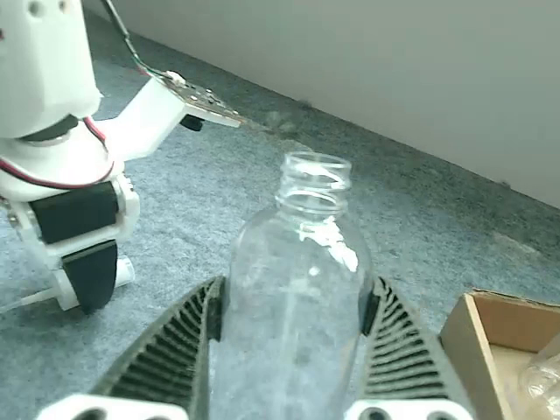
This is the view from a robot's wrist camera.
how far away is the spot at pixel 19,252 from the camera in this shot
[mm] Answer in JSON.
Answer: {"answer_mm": 252}
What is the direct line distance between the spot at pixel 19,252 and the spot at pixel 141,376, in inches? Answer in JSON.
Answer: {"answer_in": 8.8}
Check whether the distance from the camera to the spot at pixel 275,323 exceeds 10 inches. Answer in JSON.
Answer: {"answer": false}
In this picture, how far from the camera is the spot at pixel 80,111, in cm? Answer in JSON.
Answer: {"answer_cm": 15.7}
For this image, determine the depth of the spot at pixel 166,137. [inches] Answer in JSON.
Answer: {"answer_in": 15.2}
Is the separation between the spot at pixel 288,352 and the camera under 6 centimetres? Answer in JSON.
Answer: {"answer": false}
